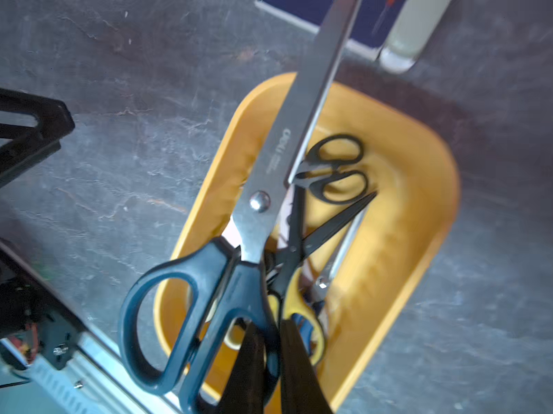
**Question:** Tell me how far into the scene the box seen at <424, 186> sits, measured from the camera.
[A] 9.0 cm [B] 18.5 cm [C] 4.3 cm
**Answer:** B

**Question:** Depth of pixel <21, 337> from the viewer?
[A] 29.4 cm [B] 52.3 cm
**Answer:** A

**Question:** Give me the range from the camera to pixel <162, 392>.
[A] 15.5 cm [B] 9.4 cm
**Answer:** B

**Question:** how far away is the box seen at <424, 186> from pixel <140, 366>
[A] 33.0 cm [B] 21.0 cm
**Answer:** B

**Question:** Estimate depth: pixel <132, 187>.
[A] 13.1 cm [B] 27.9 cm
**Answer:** B

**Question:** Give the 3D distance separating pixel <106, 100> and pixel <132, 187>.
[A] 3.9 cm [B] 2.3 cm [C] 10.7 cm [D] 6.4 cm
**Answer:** C

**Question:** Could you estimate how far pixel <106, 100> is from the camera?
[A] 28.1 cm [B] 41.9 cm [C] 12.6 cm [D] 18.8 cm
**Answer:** A

